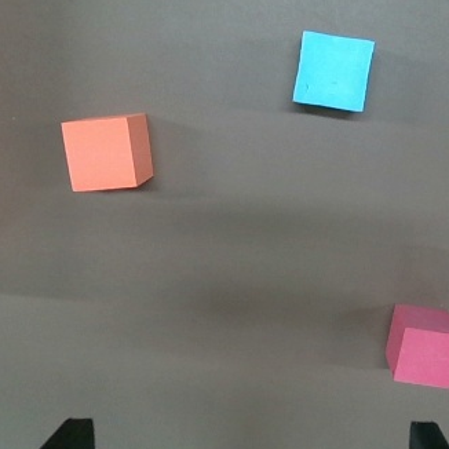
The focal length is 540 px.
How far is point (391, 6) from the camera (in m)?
0.490
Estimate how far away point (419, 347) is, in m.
0.516
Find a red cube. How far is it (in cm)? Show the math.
Pixel: (424, 345)
Edges: (419, 385), (430, 307)
Span in pixels = sqrt((430 - 419)^2 + (385 - 307)^2) = 79 px
Actual span ≈ 8.1 cm
Distance from the camera = focal length * actual span / span in pixels = 540 * 8.1 / 79 = 55.4 cm
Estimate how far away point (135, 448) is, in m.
0.623
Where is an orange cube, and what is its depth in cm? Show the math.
Pixel: (105, 154)
Edges: (67, 158), (150, 149)
Span in pixels = sqrt((150 - 67)^2 + (158 - 149)^2) = 83 px
Actual span ≈ 7.6 cm
Distance from the camera = focal length * actual span / span in pixels = 540 * 7.6 / 83 = 49.4 cm
